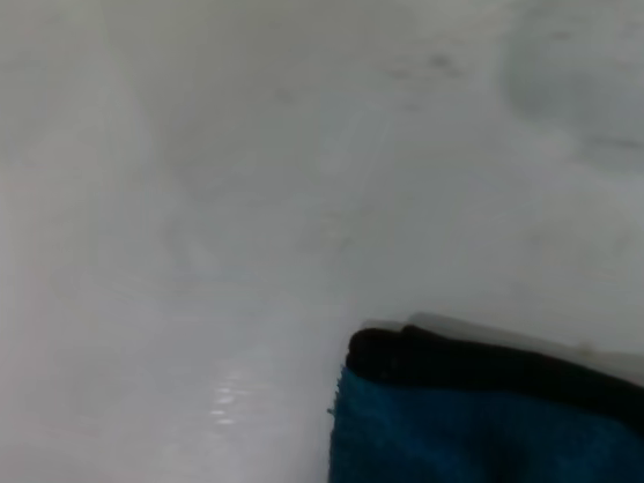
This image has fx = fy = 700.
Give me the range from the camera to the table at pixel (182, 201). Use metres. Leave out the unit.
0.221
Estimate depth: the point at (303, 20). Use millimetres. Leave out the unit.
210
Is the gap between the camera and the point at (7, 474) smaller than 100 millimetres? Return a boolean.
false
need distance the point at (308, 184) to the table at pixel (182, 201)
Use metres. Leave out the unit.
0.041
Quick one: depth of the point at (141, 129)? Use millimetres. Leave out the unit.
221
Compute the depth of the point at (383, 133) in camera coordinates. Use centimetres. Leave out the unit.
20.7
